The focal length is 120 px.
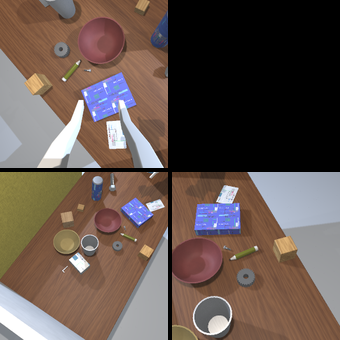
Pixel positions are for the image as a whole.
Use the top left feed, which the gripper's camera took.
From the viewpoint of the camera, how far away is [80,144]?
1.096 meters

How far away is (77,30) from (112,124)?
13.03 inches

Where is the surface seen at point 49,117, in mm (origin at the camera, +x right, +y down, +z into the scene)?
(-320, 321, 1194)

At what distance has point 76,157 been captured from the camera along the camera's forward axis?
110.2 cm

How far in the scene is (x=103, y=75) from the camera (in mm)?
377

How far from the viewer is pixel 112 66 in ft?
1.213

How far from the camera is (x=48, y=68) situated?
1.424 feet

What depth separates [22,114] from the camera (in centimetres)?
127.7

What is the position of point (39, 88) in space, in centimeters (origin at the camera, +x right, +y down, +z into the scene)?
(-13.1, 1.3, 38.5)

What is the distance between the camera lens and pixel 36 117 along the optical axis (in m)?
1.231

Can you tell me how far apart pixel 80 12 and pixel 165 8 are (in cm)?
27.0

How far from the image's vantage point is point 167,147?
0.315 m
